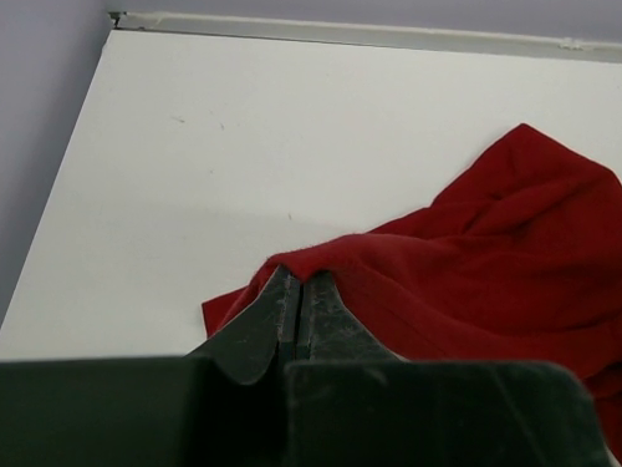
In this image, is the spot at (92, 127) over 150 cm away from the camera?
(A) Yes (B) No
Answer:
(B)
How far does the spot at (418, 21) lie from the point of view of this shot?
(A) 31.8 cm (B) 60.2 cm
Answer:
(B)
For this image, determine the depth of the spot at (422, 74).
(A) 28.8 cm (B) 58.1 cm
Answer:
(B)
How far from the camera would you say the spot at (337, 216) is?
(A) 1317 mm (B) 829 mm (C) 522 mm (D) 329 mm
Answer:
(C)
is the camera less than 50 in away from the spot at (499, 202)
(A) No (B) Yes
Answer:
(B)
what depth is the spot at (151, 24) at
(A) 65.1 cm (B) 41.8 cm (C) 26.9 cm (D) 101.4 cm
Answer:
(A)
